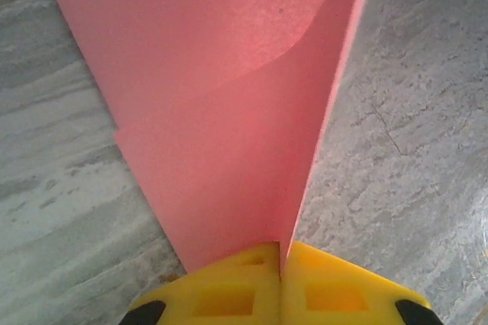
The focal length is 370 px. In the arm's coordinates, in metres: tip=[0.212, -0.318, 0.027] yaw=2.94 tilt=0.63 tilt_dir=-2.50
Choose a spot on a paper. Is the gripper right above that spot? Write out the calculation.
Paper: pixel (210, 10)
Spot straight below the gripper: (258, 248)
Gap right in the image ≈ -0.015 m
Gap up in the image ≈ 0.064 m
Image right, in the arm's axes = (cos(yaw), sin(yaw)) = (cos(2.94), sin(2.94)) = (-0.980, 0.200)
Image up, in the arm's axes = (-sin(yaw), cos(yaw)) = (-0.200, -0.980)
Move = gap right × image right + gap up × image up = -0.015 × (-0.980, 0.200) + 0.064 × (-0.200, -0.980) = (0.002, -0.066) m
Goal = tip + move = (0.212, -0.318) + (0.002, -0.066) = (0.214, -0.384) m
Distance to move = √(0.002² + (-0.066)²) = 0.066 m
Lined up (within 0.02 m)? 0.066 ≥ 0.02, so no
